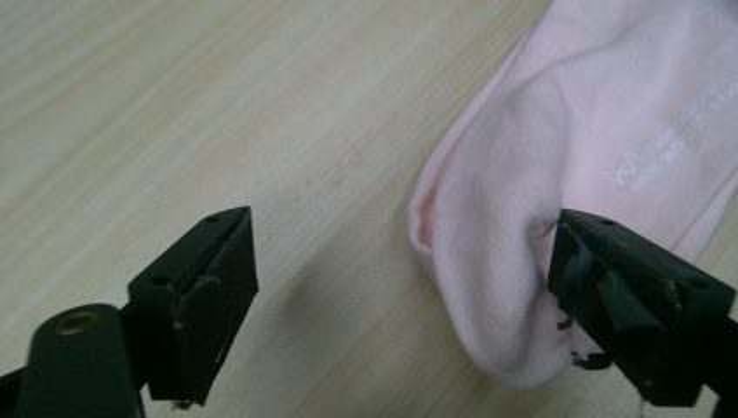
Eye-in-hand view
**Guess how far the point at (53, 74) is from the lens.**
Seen from the camera, the point at (53, 74) lies at a depth of 14.8 centimeters.

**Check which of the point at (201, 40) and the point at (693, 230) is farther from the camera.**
Of the point at (201, 40) and the point at (693, 230), the one farther from the camera is the point at (201, 40).

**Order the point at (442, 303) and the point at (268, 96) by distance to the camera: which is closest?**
Out of the point at (442, 303) and the point at (268, 96), closest to the camera is the point at (442, 303).

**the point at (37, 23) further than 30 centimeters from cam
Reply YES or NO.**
NO

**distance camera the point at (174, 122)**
The depth of the point at (174, 122) is 13.8 centimeters.

